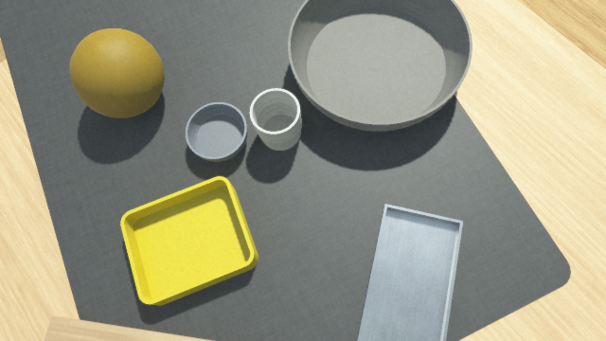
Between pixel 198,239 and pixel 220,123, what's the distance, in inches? 3.9 in.
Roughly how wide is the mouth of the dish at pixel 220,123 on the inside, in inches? 1.9 in.
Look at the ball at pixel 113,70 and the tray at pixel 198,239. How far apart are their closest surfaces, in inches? 3.0 in.
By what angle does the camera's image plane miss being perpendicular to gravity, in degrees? 20°.
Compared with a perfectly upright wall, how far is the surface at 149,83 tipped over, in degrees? 13°.
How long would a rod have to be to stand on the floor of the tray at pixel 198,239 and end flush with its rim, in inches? 0.7 in.
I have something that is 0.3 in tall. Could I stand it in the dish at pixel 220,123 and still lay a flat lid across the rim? Yes.
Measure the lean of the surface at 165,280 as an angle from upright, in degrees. 90°.
